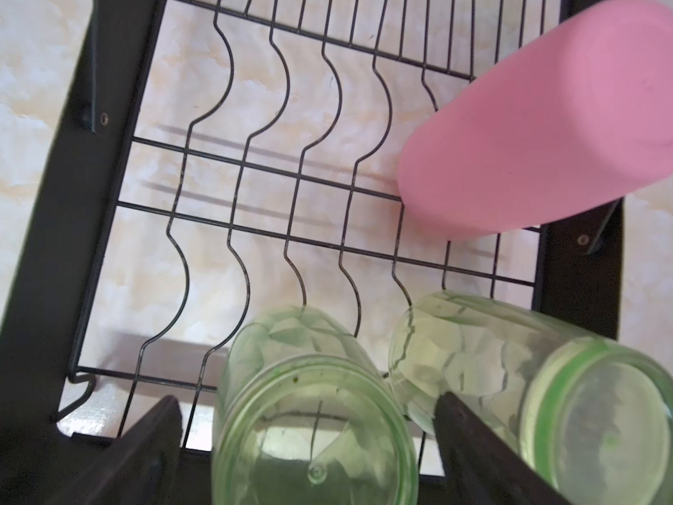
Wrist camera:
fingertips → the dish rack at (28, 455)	13.6 cm.
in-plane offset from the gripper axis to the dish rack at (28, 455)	Left 12.5 cm, then down 5.1 cm.
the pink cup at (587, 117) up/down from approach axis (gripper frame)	Up 8.0 cm.
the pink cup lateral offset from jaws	Right 9.1 cm.
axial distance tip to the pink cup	3.8 cm.
